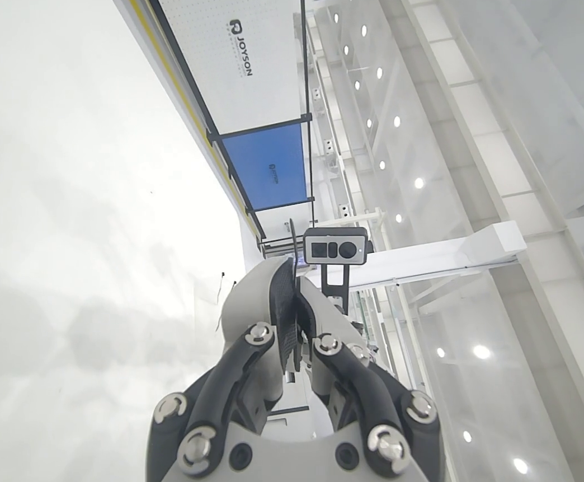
What's the distance from my viewpoint to the surface at (488, 60)?
A: 26 ft
B: 12 ft
B
If you measured straight from the surface at (297, 310) to the surface at (469, 425) with a ruler, what would you get?
A: 18 ft
B: 11 ft
C: 30 ft
D: 50 ft
A
nearer the camera? the surface at (297, 310) or the surface at (469, 425)
A: the surface at (469, 425)
B: the surface at (297, 310)
B
For this image, determine the depth of the surface at (575, 258).
A: 6 ft
B: 9 ft
B
What distance separates the surface at (575, 258) from the surface at (400, 217)?
A: 9 ft
B: 5 ft
C: 17 ft
A
From where the camera stands, is the surface at (384, 277) or the surface at (453, 177) closer?
A: the surface at (384, 277)
B: the surface at (453, 177)
A
I want to know how far the surface at (400, 217) is from the camera.
A: 17 ft
B: 66 ft
C: 34 ft
A
